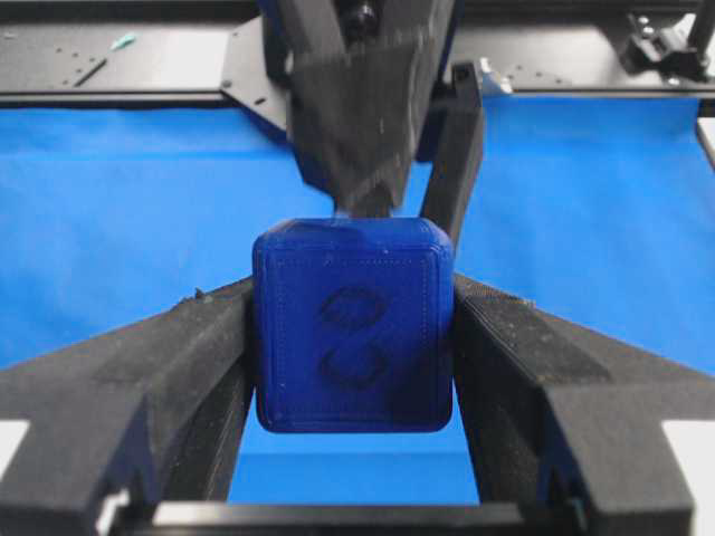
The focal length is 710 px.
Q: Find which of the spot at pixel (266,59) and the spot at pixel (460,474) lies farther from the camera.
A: It would be the spot at pixel (266,59).
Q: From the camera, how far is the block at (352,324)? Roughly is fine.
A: 123 mm from the camera.
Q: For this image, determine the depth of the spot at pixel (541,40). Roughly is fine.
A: Maybe 698 mm.
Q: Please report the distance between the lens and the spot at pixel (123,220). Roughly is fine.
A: 548 mm.
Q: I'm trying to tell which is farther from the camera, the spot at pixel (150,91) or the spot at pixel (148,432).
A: Farther: the spot at pixel (150,91)
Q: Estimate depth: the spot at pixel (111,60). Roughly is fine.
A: Depth: 681 mm.
